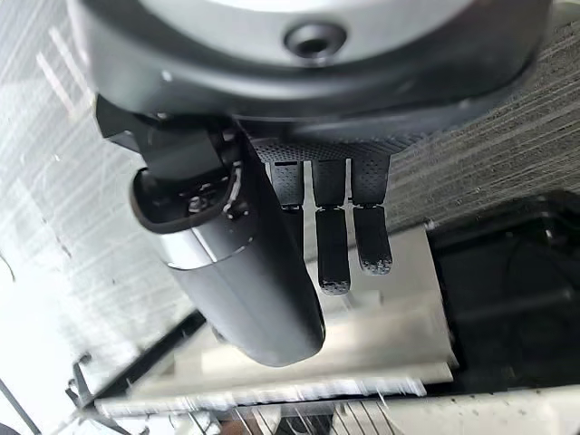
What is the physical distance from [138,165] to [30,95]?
0.53 m

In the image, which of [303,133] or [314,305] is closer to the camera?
[303,133]

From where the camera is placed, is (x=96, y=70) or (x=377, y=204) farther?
(x=377, y=204)

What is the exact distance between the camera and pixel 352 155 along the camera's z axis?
0.319 feet

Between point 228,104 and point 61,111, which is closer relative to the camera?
point 228,104

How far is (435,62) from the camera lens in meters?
0.04

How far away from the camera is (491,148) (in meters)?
0.57

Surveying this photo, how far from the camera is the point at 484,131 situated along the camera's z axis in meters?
0.56

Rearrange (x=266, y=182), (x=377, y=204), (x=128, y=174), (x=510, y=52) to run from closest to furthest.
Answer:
(x=510, y=52)
(x=266, y=182)
(x=377, y=204)
(x=128, y=174)

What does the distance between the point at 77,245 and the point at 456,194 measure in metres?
1.47

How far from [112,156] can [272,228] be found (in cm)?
111.3

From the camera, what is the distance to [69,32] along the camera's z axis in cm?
83.5

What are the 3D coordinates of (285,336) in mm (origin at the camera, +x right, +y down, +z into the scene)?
(-1, 31, 78)

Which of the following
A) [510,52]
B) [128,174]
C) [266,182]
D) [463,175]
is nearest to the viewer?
[510,52]

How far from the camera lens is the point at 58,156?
3.472 feet

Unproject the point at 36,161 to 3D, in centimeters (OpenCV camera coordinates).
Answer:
(-104.5, -27.4, 111.8)

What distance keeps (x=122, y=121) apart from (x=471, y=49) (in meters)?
0.07

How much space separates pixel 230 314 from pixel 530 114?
27.93 inches

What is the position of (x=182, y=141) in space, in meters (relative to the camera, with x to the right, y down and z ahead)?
(-0.021, -0.017, 0.054)

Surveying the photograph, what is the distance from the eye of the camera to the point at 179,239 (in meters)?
0.06

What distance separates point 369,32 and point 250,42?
1.8 cm

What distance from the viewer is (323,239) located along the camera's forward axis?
139 mm

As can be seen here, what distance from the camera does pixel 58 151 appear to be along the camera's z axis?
1.05m
